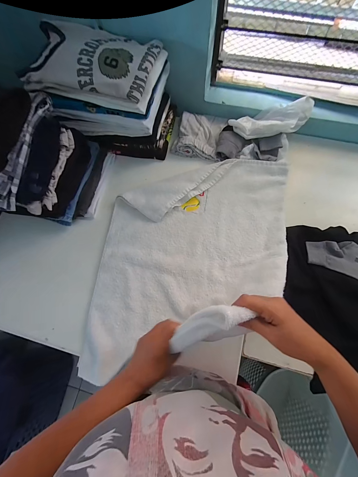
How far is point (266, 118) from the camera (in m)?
0.593
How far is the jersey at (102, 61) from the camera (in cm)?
51.9
